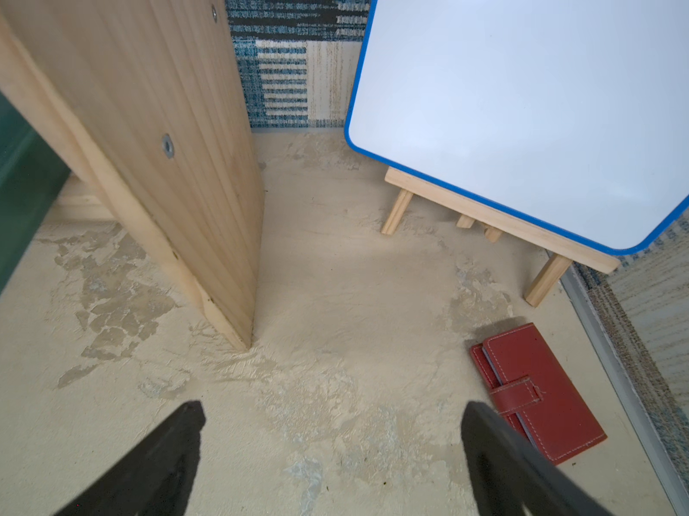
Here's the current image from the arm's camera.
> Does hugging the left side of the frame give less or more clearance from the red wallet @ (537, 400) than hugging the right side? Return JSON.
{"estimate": "more"}
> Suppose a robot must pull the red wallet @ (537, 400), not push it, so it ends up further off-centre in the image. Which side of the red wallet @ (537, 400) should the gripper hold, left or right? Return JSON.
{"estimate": "right"}
